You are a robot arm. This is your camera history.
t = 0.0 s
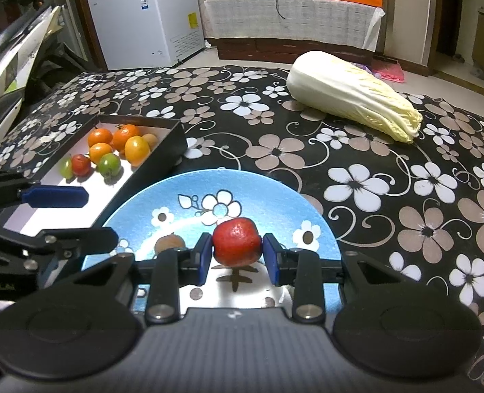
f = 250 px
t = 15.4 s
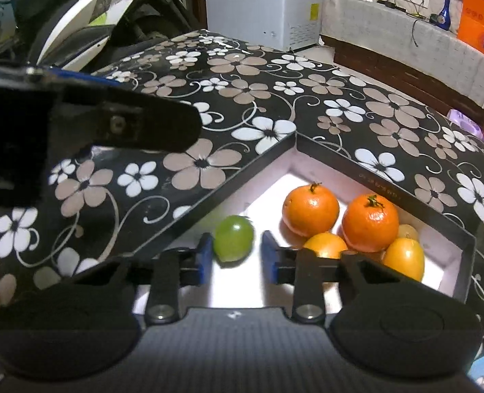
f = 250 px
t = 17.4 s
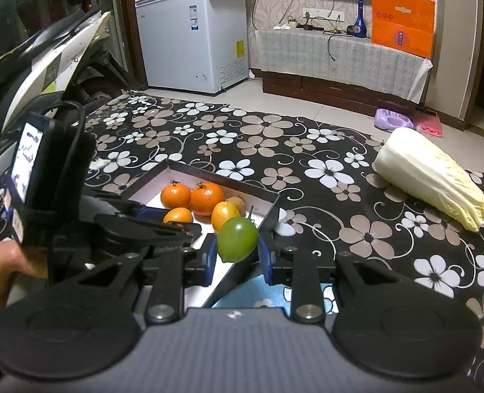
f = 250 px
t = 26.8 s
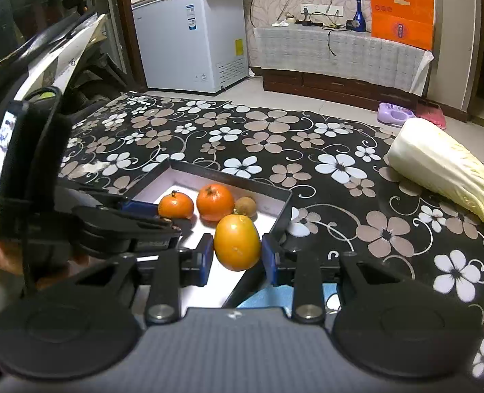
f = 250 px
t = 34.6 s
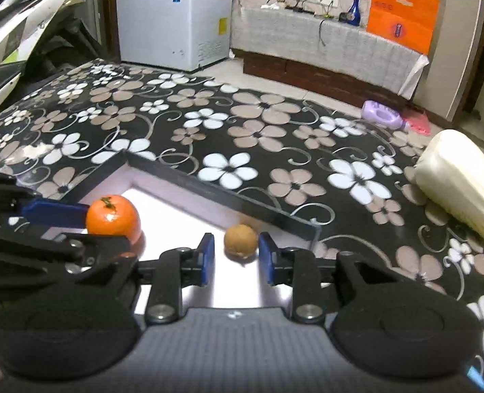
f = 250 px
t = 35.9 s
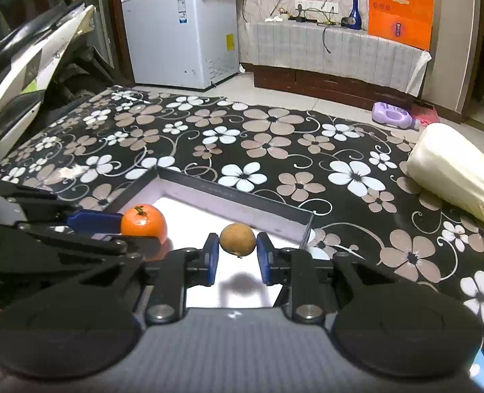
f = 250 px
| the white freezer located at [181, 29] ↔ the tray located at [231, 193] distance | 175.5 centimeters |
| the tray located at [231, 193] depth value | 23.0 centimeters |
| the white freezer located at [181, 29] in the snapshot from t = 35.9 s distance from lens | 146.9 centimeters |
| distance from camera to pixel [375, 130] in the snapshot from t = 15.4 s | 27.3 centimeters |
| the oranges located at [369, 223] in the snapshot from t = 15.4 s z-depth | 14.9 centimeters |
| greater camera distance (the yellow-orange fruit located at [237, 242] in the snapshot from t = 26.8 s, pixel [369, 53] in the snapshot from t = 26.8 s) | pixel [369, 53] in the snapshot from t = 26.8 s |
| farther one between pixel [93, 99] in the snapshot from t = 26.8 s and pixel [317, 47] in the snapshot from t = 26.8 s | pixel [317, 47] in the snapshot from t = 26.8 s |
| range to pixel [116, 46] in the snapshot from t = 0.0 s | 171.5 centimeters |
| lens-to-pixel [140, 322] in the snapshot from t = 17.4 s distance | 5.4 centimeters |
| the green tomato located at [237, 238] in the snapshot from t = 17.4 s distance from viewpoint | 14.1 centimeters |
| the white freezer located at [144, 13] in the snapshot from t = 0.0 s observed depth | 139.9 centimeters |
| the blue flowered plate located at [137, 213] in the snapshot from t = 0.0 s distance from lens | 22.6 centimeters |
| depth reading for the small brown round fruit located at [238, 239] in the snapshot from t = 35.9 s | 14.2 centimeters |
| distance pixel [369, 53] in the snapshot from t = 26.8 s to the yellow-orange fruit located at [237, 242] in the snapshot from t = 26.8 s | 162.9 centimeters |
